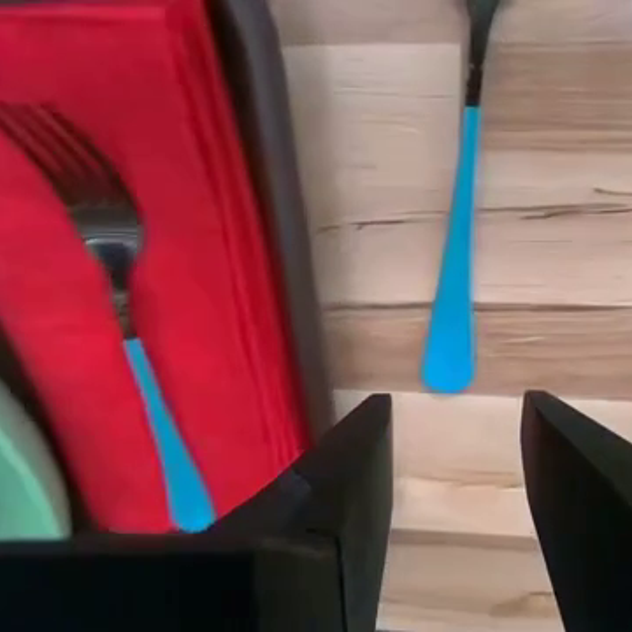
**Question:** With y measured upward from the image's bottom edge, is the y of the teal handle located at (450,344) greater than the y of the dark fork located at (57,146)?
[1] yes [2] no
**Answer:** 2

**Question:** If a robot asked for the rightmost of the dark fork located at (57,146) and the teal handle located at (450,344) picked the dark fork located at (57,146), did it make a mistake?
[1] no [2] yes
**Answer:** 2

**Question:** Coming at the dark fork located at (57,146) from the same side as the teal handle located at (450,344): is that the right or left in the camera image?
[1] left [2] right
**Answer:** 2

